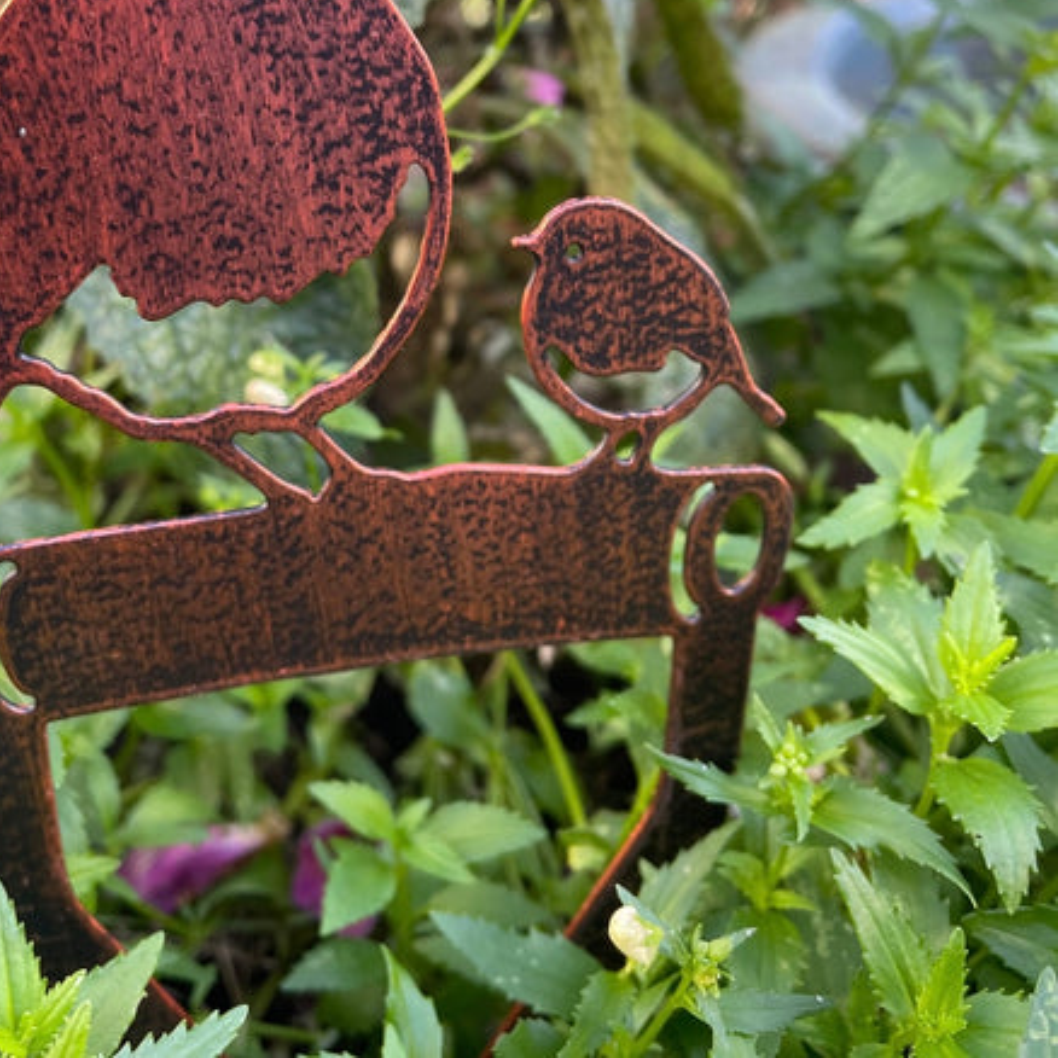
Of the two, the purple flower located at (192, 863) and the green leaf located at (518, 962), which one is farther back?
The purple flower sits farther back.
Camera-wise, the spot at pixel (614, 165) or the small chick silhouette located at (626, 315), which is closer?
I'd say the small chick silhouette located at (626, 315).
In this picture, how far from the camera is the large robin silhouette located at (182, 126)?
Looks like 27.9 cm.
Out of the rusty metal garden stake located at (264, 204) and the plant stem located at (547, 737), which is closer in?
That's the rusty metal garden stake.
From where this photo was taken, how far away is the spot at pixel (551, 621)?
31.4 cm from the camera.
